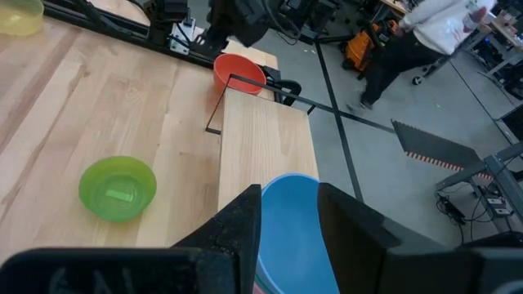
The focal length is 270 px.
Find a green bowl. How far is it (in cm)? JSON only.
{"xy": [117, 188], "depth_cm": 48.3}
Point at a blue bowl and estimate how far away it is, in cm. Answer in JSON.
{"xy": [295, 269], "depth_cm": 33.6}
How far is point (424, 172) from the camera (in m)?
2.521
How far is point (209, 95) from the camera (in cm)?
71.6
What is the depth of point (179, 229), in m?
0.493
